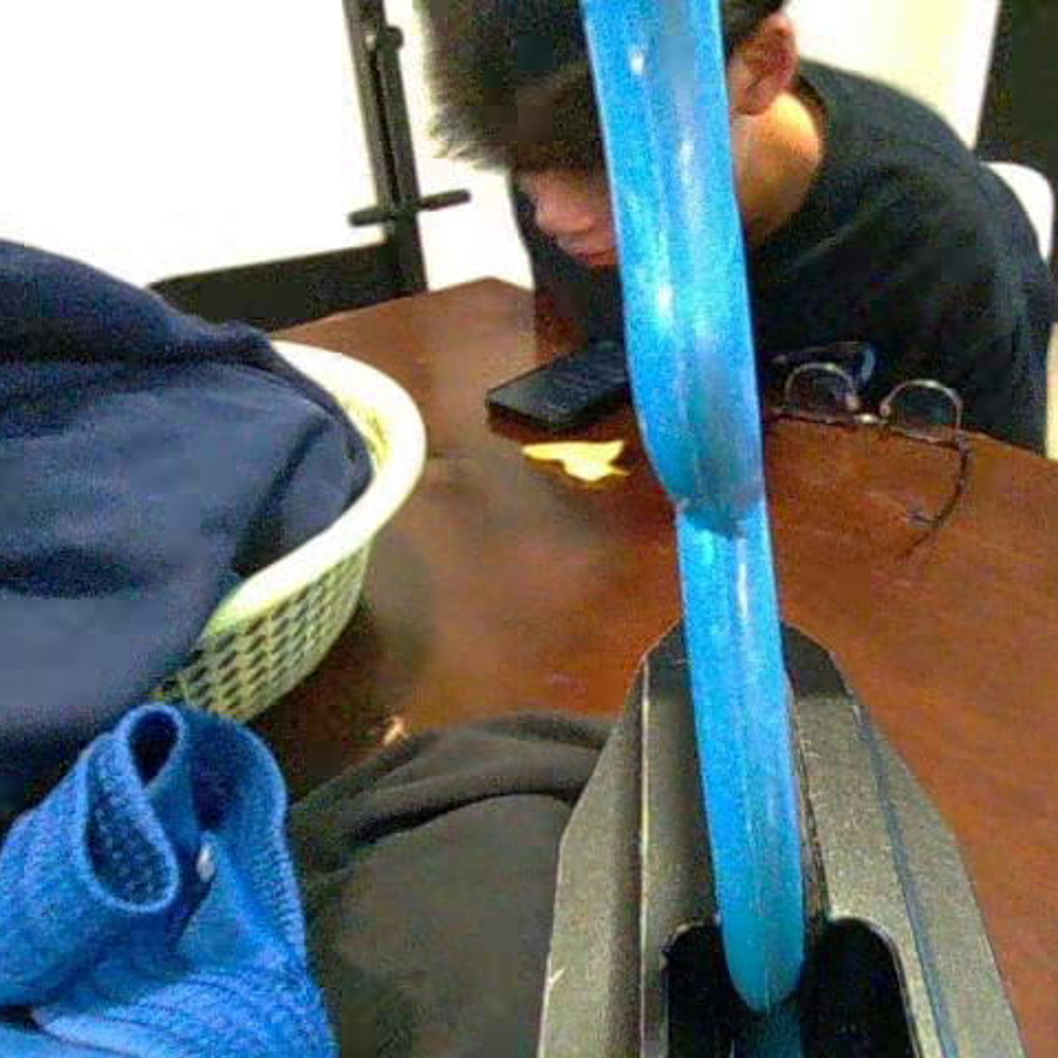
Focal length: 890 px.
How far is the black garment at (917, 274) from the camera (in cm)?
62.0
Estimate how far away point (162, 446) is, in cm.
30.6
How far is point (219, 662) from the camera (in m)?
0.311
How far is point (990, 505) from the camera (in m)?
0.512
